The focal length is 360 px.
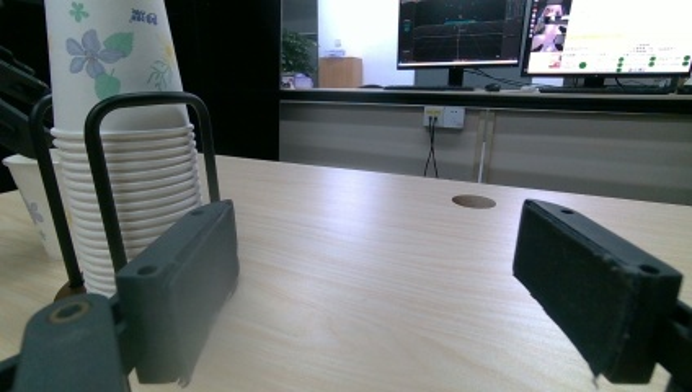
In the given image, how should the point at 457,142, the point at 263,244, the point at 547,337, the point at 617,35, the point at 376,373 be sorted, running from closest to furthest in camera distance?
1. the point at 376,373
2. the point at 547,337
3. the point at 263,244
4. the point at 617,35
5. the point at 457,142

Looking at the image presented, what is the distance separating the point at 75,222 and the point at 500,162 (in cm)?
148.0

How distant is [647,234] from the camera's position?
0.328 m

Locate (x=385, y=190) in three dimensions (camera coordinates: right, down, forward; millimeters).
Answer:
(53, -8, 455)

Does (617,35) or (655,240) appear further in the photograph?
(617,35)

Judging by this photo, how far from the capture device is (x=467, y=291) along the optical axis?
0.236 m

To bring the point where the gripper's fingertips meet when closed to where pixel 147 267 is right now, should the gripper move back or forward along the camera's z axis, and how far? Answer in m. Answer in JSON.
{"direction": "back", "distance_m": 0.047}

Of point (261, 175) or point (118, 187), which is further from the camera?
point (261, 175)

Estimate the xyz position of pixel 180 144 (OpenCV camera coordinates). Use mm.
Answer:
(-96, -30, 206)

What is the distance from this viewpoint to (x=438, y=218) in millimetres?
361

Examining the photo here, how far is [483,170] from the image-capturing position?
4.840ft

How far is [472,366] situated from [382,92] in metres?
1.352

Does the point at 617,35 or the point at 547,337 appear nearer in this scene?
the point at 547,337

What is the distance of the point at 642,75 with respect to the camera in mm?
1067

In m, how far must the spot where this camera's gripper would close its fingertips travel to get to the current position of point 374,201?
0.298

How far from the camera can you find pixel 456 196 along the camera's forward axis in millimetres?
425

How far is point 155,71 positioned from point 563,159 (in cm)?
147.8

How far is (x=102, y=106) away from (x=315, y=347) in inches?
6.21

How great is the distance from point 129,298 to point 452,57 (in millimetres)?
1716

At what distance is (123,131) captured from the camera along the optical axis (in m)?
0.183

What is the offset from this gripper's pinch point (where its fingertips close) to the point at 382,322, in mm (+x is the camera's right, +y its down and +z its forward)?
(13, 65, 93)

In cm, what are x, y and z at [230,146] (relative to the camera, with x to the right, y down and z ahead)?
(-41.8, -18.5, 130.2)

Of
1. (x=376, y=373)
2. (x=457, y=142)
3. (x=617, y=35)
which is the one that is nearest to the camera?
(x=376, y=373)

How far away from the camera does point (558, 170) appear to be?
135.4cm

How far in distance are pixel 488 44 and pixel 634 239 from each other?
4.611 feet

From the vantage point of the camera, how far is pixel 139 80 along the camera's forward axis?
185mm

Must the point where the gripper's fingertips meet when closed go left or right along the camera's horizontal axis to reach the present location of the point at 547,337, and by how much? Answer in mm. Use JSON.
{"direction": "right", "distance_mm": 103}
